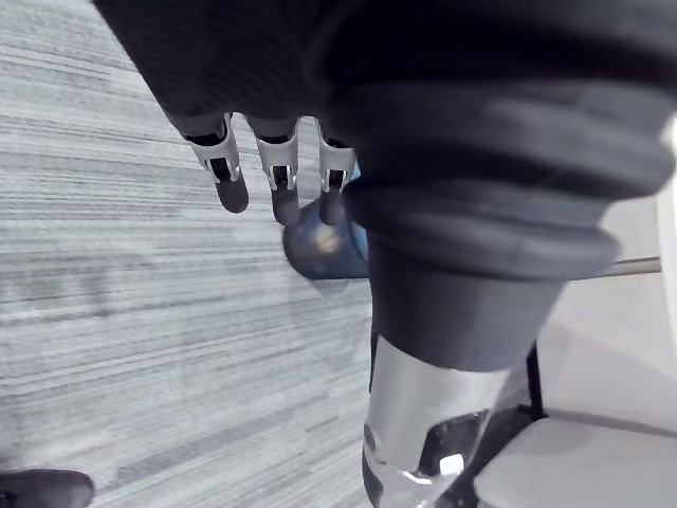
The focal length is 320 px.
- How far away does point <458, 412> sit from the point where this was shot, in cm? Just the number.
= 7.6
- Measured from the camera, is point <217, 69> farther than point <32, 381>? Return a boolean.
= false
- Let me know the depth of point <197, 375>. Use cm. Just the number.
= 55.3
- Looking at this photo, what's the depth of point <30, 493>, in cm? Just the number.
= 41.0
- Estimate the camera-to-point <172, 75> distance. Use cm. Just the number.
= 7.9
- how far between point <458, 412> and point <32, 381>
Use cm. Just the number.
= 58.9
